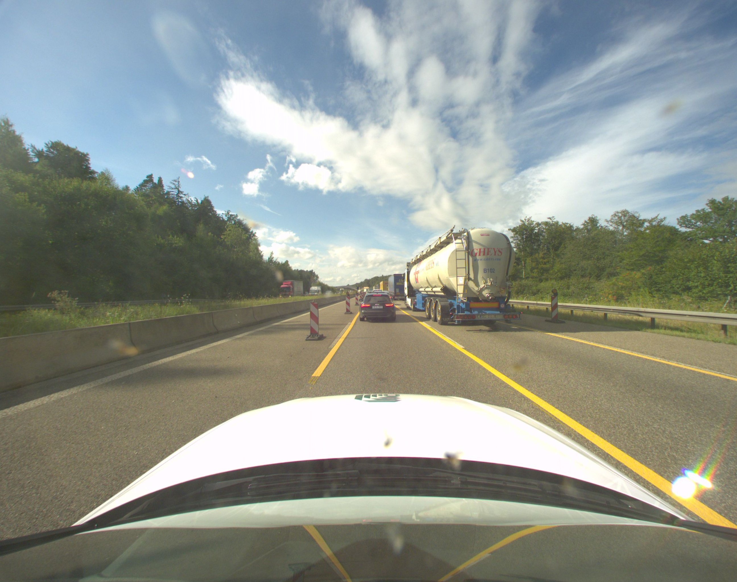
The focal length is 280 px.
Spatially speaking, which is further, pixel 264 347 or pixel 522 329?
pixel 522 329

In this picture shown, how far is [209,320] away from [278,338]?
335 centimetres

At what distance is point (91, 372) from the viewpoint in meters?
5.47

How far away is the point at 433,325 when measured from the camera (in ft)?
38.2

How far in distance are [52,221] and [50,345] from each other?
101ft

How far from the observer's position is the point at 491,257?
963cm

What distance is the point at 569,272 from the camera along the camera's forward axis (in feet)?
236

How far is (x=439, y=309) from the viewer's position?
1214cm

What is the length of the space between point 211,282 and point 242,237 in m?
13.0

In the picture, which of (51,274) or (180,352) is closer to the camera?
(180,352)

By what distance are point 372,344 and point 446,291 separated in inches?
197

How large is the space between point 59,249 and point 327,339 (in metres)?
30.8

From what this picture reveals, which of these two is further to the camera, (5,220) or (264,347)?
(5,220)

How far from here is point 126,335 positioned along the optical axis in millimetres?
6884

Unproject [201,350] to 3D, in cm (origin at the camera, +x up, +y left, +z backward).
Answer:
(-160, 455, -727)

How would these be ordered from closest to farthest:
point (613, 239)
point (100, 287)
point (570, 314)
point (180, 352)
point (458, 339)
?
point (180, 352) → point (458, 339) → point (570, 314) → point (100, 287) → point (613, 239)

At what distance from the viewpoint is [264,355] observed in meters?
6.75

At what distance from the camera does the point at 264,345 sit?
7989 mm

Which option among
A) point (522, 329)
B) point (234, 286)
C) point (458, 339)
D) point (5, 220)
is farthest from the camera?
point (234, 286)

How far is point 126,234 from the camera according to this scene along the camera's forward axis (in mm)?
28973

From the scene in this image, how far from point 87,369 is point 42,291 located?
2846 centimetres

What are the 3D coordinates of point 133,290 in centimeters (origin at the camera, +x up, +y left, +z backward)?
(-12, 2834, -3253)

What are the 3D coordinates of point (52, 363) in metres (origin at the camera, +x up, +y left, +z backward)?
(-1.38, 6.09, -5.23)
